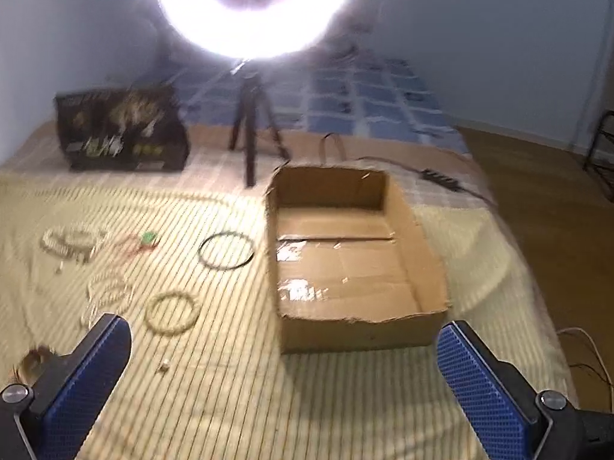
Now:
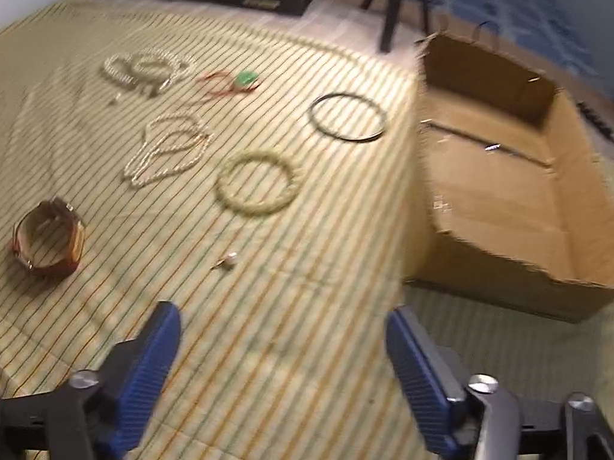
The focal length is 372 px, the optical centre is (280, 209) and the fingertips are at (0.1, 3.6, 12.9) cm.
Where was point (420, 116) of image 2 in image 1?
[275, 237]
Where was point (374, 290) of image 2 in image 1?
[262, 363]
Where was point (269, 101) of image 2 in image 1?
[168, 251]
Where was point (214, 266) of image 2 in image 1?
[156, 371]
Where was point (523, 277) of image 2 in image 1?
[352, 328]
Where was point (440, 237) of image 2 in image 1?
[283, 320]
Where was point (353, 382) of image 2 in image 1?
[261, 421]
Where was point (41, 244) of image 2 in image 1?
[36, 378]
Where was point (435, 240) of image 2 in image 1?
[282, 323]
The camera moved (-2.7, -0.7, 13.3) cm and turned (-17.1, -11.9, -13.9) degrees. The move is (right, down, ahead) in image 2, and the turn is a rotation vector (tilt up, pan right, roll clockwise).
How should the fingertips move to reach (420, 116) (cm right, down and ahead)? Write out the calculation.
Same point in image 1: (275, 237)
Lens distortion: too large to triangulate
Depth ≈ 24.2 cm
Right of the camera ≈ 9.9 cm
Down from the camera ≈ -6.6 cm
Offset = (right, down, depth) − fingertips = (9.9, -6.6, 24.2) − (0.1, 3.6, 12.9) = (9.8, -10.2, 11.3) cm
Between the fingers? no
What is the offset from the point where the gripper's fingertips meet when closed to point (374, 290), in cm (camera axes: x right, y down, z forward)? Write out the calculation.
Same point in image 1: (262, 363)
Lens distortion: too large to triangulate
Depth ≈ 22.7 cm
Right of the camera ≈ 6.0 cm
Down from the camera ≈ 5.2 cm
Offset = (right, down, depth) − fingertips = (6.0, 5.2, 22.7) − (0.1, 3.6, 12.9) = (5.9, 1.6, 9.8) cm
Between the fingers? no
